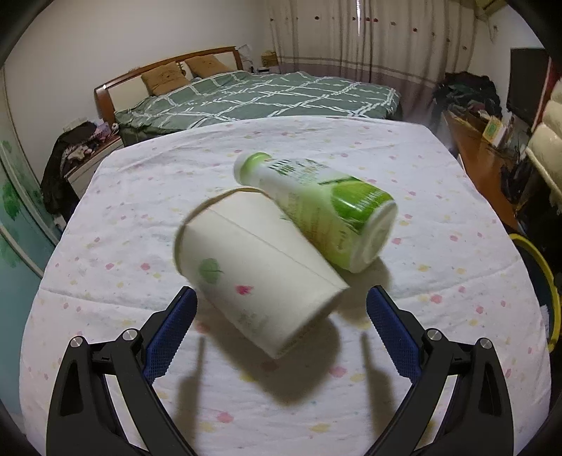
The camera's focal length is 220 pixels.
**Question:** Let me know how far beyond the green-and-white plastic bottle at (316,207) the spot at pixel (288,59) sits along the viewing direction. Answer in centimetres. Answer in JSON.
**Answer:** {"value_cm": 232.2}

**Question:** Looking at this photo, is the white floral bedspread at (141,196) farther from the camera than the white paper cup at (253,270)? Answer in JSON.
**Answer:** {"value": true}

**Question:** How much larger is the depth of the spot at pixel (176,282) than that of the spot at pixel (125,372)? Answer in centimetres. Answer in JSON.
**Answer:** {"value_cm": 10.7}

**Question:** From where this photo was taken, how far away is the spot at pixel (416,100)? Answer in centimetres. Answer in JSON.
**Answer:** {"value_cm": 191.8}

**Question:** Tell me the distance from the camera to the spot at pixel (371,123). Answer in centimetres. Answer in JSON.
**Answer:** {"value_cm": 30.0}

